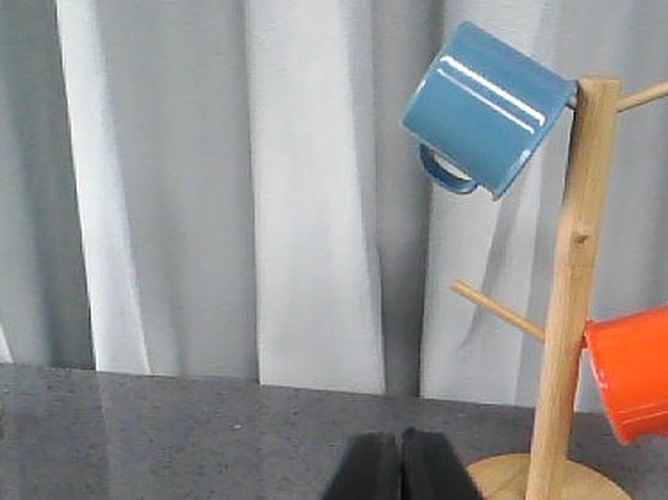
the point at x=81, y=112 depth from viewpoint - 63.5cm
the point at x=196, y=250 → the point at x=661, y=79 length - 37.2cm
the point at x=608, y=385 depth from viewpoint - 47.8cm
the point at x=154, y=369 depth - 73.2cm
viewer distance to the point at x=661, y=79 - 58.7cm
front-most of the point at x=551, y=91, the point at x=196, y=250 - The point at x=551, y=91
